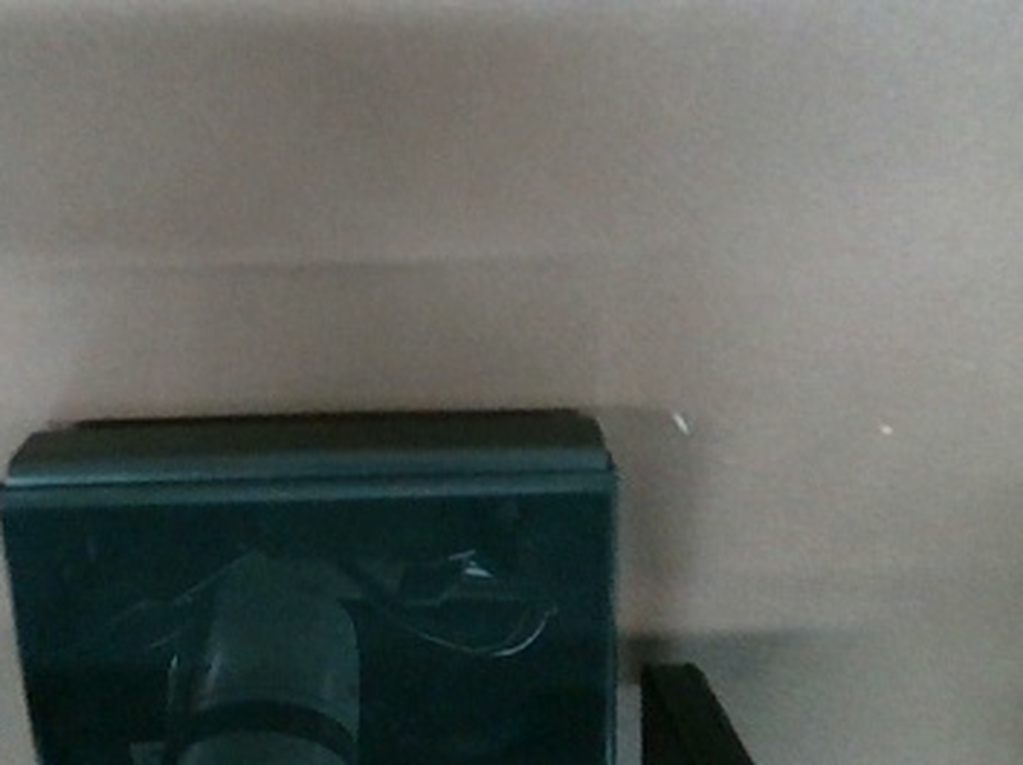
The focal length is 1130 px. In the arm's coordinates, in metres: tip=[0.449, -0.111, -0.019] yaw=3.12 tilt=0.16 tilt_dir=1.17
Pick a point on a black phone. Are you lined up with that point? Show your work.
Black phone: at (326, 659)
Going straight down, the gripper lands at: (315, 690)
Gap right in the image ≈ 0.005 m
Gap up in the image ≈ 0.024 m
Image right, in the arm's axes = (cos(yaw), sin(yaw)) = (cos(3.12), sin(3.12)) = (-1.000, 0.022)
Image up, in the arm's axes = (-sin(yaw), cos(yaw)) = (-0.022, -1.000)
Move = gap right × image right + gap up × image up = 0.005 × (-1.000, 0.022) + 0.024 × (-0.022, -1.000) = (-0.006, -0.024) m
Goal = tip + move = (0.449, -0.111) + (-0.006, -0.024) = (0.443, -0.135) m
Distance to move = √((-0.006)² + (-0.024)²) = 0.025 m
Lined up (within 0.02 m)? 0.025 ≥ 0.02, so no
